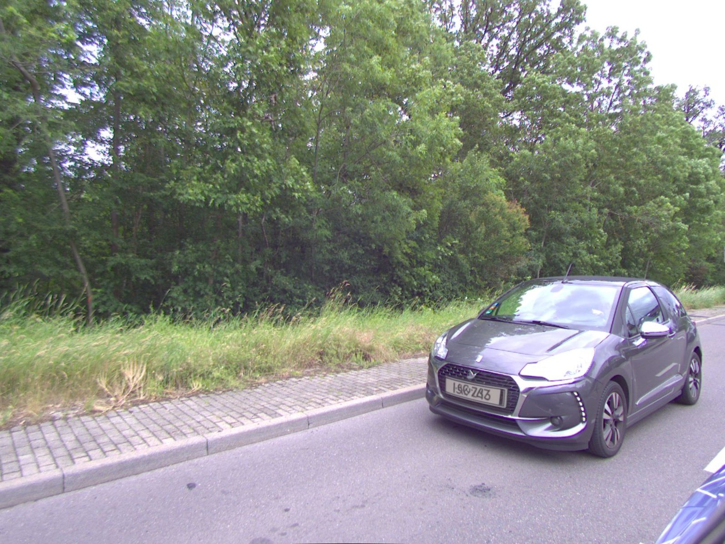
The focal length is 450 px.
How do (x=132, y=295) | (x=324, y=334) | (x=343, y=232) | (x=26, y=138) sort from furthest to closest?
(x=343, y=232), (x=132, y=295), (x=26, y=138), (x=324, y=334)

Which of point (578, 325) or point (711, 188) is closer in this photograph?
point (578, 325)

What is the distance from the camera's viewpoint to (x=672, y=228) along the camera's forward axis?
25888 millimetres

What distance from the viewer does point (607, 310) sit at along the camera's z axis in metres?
4.64

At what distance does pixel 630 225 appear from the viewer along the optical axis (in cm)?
2520

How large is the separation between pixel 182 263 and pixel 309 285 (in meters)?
3.63

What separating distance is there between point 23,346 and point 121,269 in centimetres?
694

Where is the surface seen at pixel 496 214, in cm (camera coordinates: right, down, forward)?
(490, -202, 1659)

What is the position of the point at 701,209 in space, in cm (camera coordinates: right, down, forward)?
(1913, -340, 2593)

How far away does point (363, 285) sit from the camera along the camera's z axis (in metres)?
14.5

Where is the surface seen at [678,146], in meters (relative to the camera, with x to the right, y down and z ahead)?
(16.08, -6.16, 23.32)

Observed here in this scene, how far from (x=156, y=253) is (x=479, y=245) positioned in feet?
36.0

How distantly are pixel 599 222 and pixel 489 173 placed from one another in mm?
7760

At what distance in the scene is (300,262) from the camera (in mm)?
13749

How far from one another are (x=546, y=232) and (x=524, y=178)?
319 cm

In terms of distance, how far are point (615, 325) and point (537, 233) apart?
19.2 meters

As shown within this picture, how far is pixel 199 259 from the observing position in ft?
43.2

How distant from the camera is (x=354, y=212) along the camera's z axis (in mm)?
12567

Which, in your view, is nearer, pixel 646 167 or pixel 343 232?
pixel 343 232

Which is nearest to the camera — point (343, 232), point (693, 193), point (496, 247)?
point (343, 232)

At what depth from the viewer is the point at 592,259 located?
2180 cm

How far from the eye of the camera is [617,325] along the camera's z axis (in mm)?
4107
